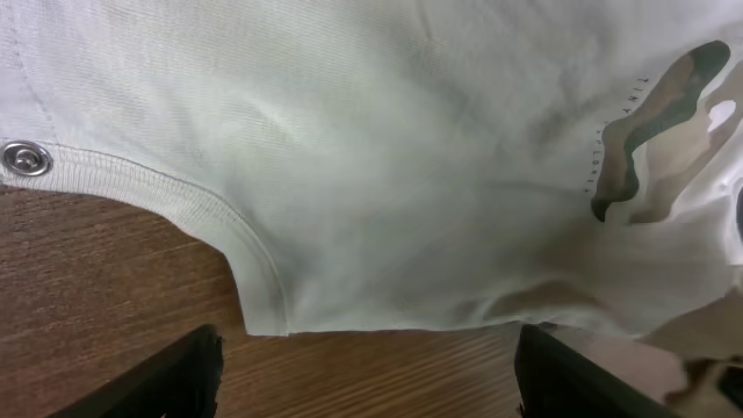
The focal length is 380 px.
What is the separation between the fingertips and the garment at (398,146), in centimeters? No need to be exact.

The gap is 6 centimeters.

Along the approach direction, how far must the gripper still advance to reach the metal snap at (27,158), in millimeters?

Approximately 18 millimeters.

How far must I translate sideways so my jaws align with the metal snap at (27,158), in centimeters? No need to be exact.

9 centimeters left.

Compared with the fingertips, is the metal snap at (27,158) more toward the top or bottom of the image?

The metal snap at (27,158) is nearer the top of the image than the fingertips.

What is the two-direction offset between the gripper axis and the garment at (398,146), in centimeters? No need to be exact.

It's 1 centimeter right and 4 centimeters up in the gripper's frame.

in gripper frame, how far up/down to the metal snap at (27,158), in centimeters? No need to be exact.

Go 4 centimeters up.

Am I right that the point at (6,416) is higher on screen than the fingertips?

No.

